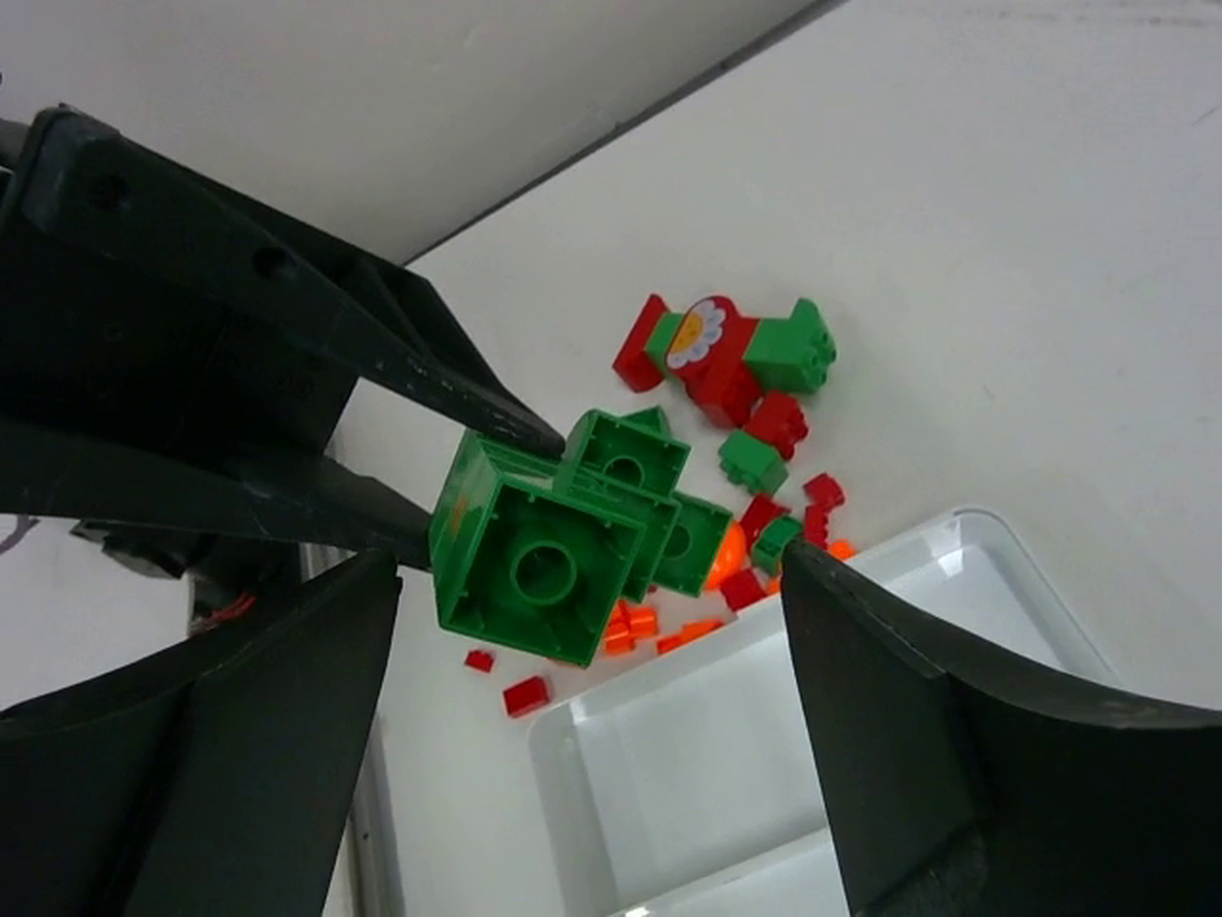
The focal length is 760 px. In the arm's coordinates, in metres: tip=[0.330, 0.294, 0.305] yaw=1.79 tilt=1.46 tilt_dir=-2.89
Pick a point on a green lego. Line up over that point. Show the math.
Green lego: pixel (791, 352)
Spot straight below the gripper: (593, 566)
Error right in the image ≈ 0.037 m
Error up in the image ≈ 0.224 m
Image right, in the arm's axes = (cos(yaw), sin(yaw)) = (cos(1.79), sin(1.79)) = (-0.217, 0.976)
Image up, in the arm's axes = (-sin(yaw), cos(yaw)) = (-0.976, -0.217)
Move = error right × image right + error up × image up = 0.037 × (-0.217, 0.976) + 0.224 × (-0.976, -0.217) = (-0.227, -0.012) m
New position = tip + move = (0.330, 0.294) + (-0.227, -0.012) = (0.103, 0.282) m
Length of the move = √((-0.227)² + (-0.012)²) = 0.227 m
Lined up to begin with (within 0.02 m)? 0.227 ≥ 0.02, so no
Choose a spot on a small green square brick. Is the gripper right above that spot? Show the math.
Small green square brick: pixel (753, 463)
Spot straight below the gripper: (593, 566)
Error right in the image ≈ 0.003 m
Error up in the image ≈ 0.171 m
Image right, in the arm's axes = (cos(yaw), sin(yaw)) = (cos(1.79), sin(1.79)) = (-0.217, 0.976)
Image up, in the arm's axes = (-sin(yaw), cos(yaw)) = (-0.976, -0.217)
Move = error right × image right + error up × image up = 0.003 × (-0.217, 0.976) + 0.171 × (-0.976, -0.217) = (-0.168, -0.034) m
New position = tip + move = (0.330, 0.294) + (-0.168, -0.034) = (0.162, 0.260) m
Length of the move = √((-0.168)² + (-0.034)²) = 0.171 m
Lined up (within 0.02 m)? 0.171 ≥ 0.02, so no
